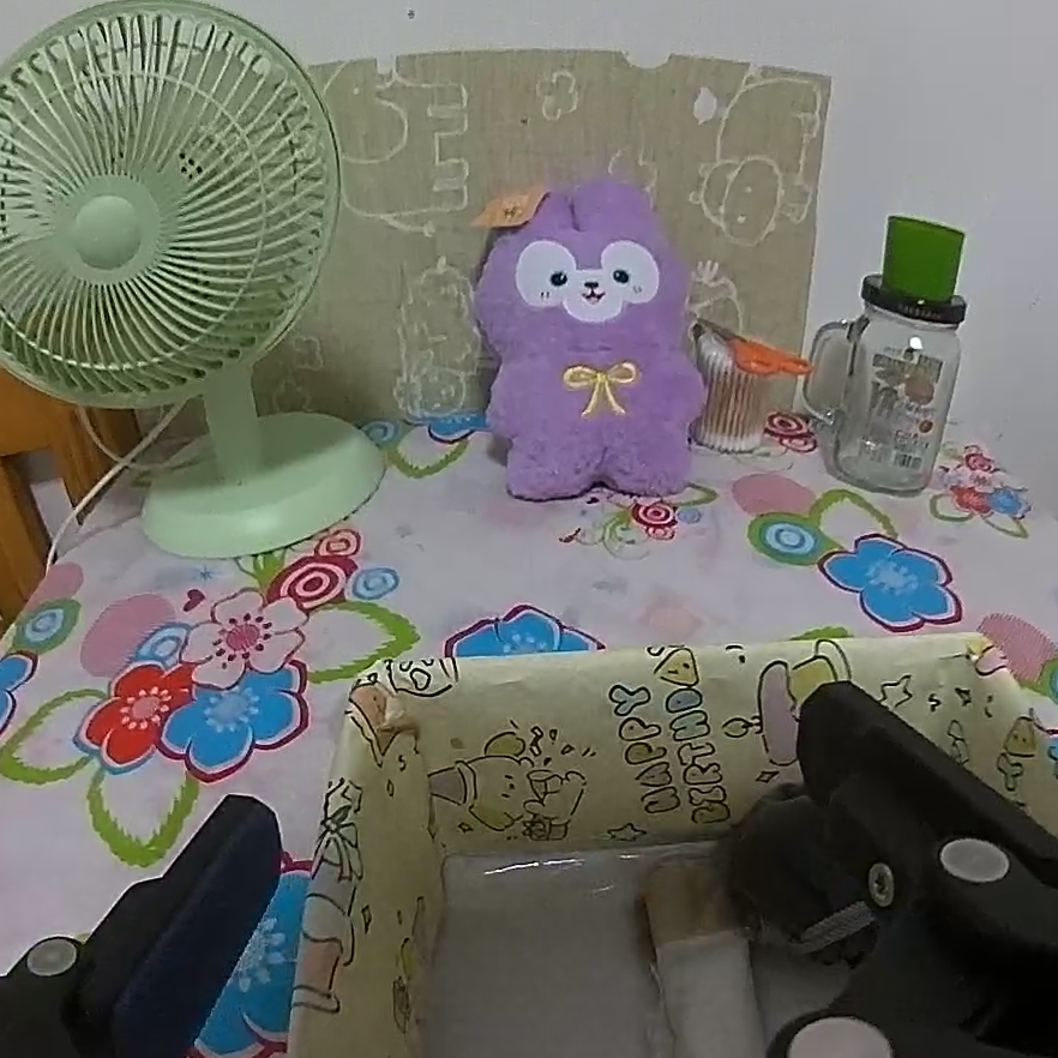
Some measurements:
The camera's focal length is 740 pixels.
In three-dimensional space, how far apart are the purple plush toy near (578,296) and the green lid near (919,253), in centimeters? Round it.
approximately 22 centimeters
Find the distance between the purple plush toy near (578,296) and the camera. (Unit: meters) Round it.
approximately 0.43 meters
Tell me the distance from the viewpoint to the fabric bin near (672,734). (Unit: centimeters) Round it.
approximately 21 centimeters
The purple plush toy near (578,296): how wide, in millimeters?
approximately 119 millimeters
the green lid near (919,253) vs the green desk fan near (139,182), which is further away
the green lid
